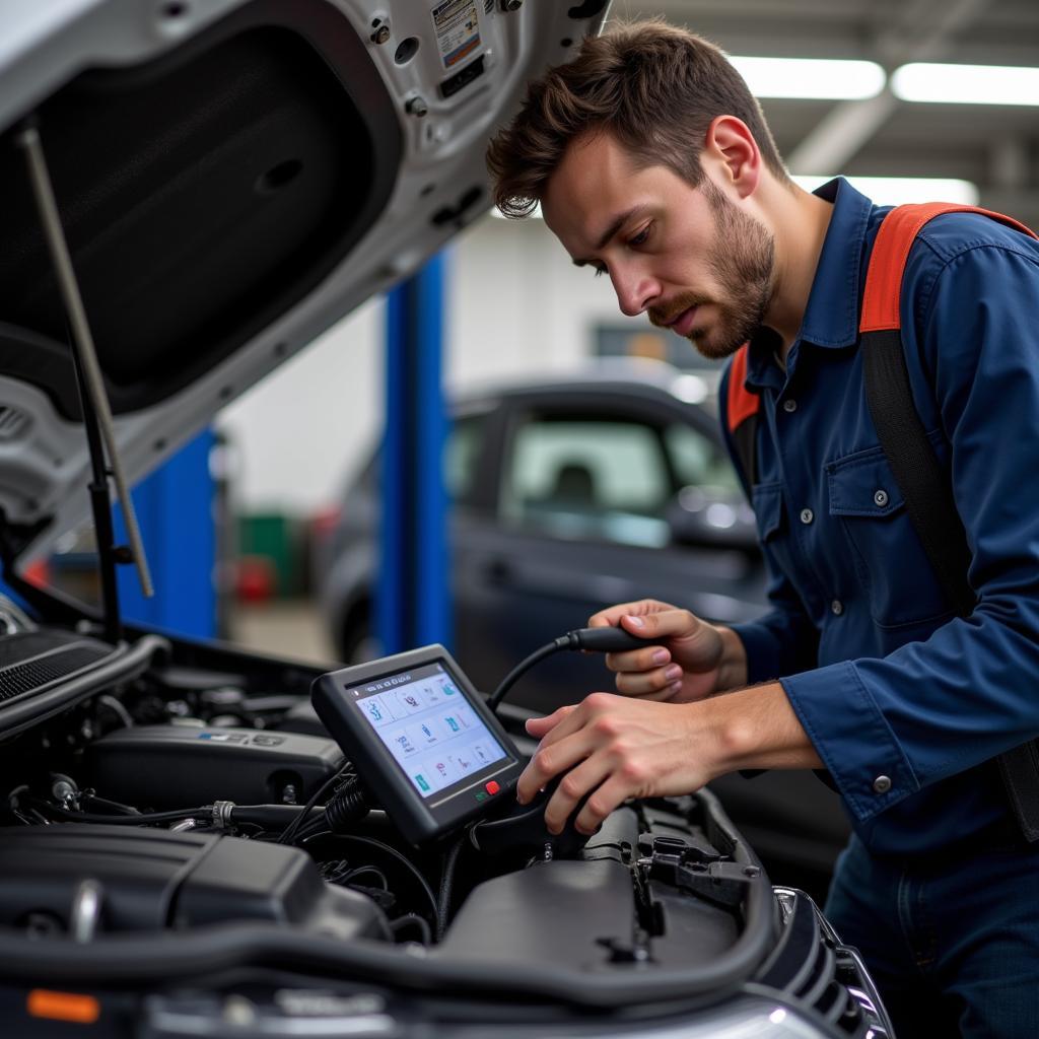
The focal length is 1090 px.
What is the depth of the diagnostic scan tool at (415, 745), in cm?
112.6
